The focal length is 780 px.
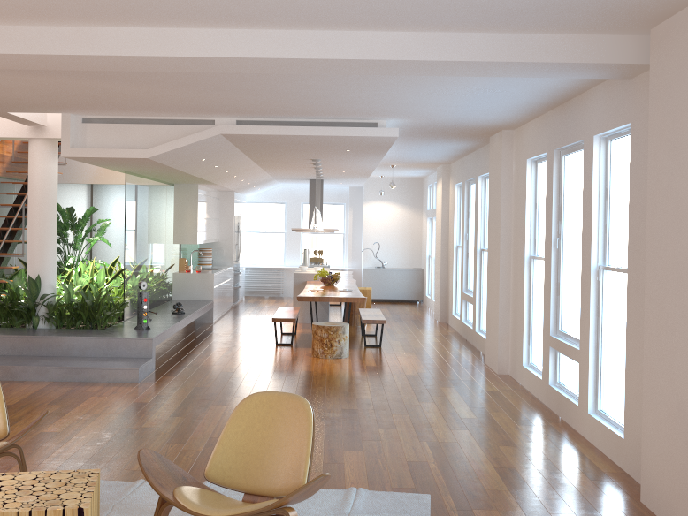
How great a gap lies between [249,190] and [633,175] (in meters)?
11.5

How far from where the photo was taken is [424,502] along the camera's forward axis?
182 inches

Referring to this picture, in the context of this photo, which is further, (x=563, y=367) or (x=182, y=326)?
(x=182, y=326)

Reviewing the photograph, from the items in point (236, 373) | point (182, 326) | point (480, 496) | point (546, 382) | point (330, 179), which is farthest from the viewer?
point (330, 179)

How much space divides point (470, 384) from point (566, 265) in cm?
185

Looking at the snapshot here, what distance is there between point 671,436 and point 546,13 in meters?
2.41

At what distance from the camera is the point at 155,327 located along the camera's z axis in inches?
367

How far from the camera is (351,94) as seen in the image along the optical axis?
6.47 metres

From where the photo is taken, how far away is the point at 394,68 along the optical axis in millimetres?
5012

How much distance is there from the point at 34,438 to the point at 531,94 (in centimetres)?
469

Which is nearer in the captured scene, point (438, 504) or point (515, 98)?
point (438, 504)

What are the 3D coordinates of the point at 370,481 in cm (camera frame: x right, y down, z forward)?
(16, 141, 499)

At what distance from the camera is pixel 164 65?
16.5ft

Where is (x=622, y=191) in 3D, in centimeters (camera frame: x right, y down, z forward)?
(202, -49, 573)

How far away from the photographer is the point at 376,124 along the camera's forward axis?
8064 millimetres

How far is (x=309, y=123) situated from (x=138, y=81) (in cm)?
237

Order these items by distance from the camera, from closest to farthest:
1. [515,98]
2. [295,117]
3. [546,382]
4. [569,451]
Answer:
1. [569,451]
2. [515,98]
3. [546,382]
4. [295,117]

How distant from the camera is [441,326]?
12962 mm

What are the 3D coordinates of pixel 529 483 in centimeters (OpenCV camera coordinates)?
(117, 142, 502)

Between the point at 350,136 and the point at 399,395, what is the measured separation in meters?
2.62

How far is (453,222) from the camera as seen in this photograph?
42.4 ft

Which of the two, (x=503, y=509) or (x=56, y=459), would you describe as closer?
(x=503, y=509)

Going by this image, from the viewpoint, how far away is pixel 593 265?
605cm
